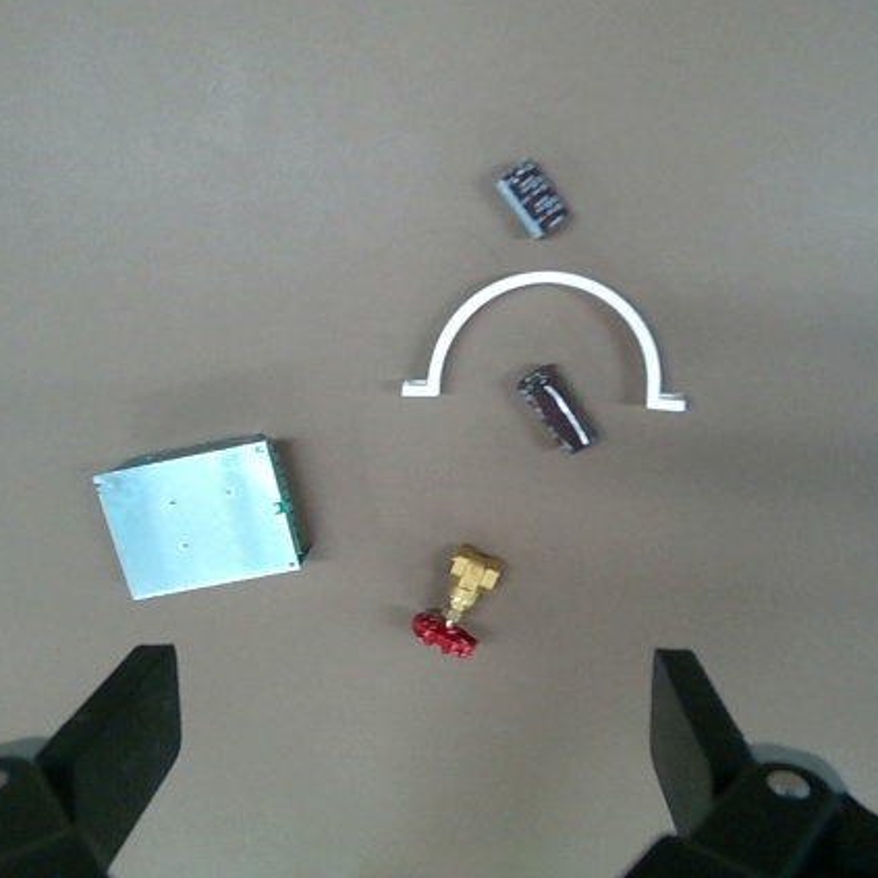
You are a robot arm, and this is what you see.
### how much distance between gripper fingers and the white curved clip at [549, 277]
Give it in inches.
16.4 inches.

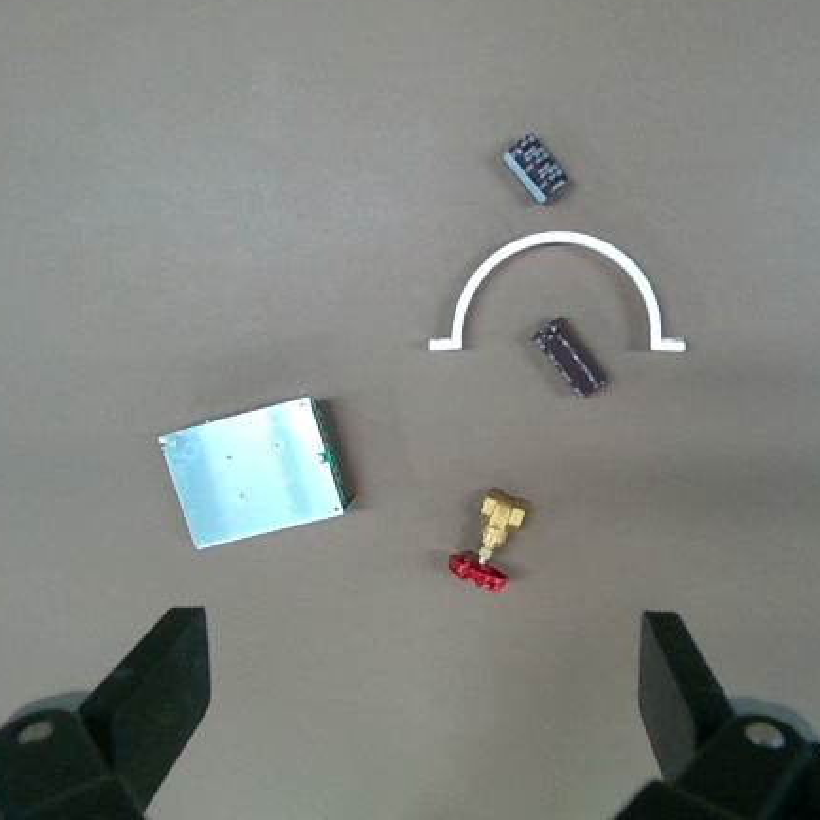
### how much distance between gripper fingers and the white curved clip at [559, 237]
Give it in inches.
17.2 inches.

